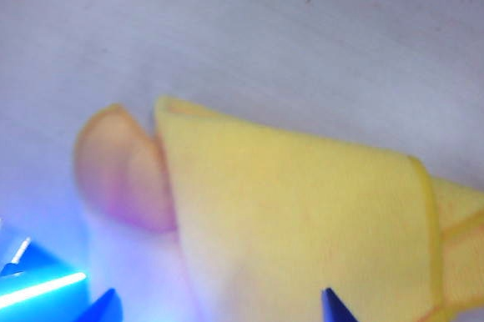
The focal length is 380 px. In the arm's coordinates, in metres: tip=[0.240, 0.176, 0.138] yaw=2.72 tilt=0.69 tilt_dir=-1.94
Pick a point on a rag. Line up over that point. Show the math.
Rag: at (302, 223)
Spot straight below the gripper: (249, 245)
Offset right in the picture: about 0.027 m
Offset up in the picture: about 0.011 m
Picture right, in the arm's axes = (cos(yaw), sin(yaw)) = (cos(2.72), sin(2.72)) = (-0.912, 0.409)
Picture up, in the arm's axes = (-sin(yaw), cos(yaw)) = (-0.409, -0.912)
Move = offset right * picture right + offset up * picture up = 0.027 * (-0.912, 0.409) + 0.011 * (-0.409, -0.912) = (-0.029, 0.001) m
Target = tip + move = (0.240, 0.176) + (-0.029, 0.001) = (0.211, 0.177) m
Length of the move = sqrt((-0.029)^2 + 0.001^2) = 0.029 m
Lined up already (within 0.02 m)? 0.029 >= 0.02, so no
